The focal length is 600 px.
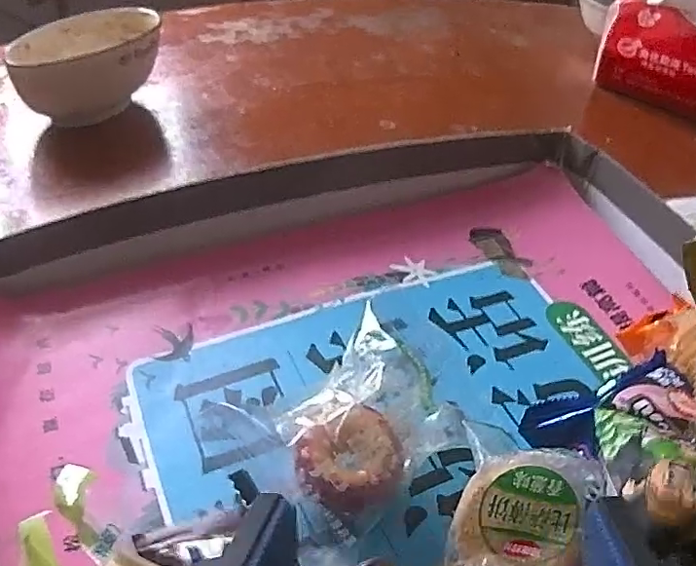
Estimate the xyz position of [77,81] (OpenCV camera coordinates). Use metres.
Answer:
(-0.175, -0.130, 0.341)

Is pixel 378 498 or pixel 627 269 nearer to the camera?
pixel 378 498

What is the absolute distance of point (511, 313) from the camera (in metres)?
0.235

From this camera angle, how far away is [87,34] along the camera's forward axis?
0.409 meters

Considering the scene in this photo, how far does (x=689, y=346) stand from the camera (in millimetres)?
190

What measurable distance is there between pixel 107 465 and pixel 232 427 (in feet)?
0.144

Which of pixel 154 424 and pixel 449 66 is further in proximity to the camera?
pixel 449 66

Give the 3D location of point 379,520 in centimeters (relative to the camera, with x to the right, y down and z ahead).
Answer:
(0.8, 6.7, 16.2)

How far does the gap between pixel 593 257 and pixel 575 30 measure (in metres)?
0.487

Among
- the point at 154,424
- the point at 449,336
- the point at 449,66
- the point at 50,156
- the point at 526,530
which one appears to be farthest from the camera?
the point at 449,66

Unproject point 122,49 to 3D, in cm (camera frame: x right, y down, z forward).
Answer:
(-14.6, -14.8, 34.2)

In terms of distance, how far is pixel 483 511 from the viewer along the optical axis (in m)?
0.139

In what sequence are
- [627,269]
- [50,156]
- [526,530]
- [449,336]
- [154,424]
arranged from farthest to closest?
[50,156], [627,269], [449,336], [154,424], [526,530]

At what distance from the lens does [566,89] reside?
0.468 meters

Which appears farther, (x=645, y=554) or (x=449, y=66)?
(x=449, y=66)

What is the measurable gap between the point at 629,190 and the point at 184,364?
0.218 m

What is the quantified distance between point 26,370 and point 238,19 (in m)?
0.478

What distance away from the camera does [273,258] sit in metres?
0.253

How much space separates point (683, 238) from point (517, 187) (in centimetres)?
8.6

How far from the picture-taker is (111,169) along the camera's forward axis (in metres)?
0.340

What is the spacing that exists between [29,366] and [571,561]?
0.192m

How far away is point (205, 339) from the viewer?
21.8cm

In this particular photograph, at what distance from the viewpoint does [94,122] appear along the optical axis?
1.246ft
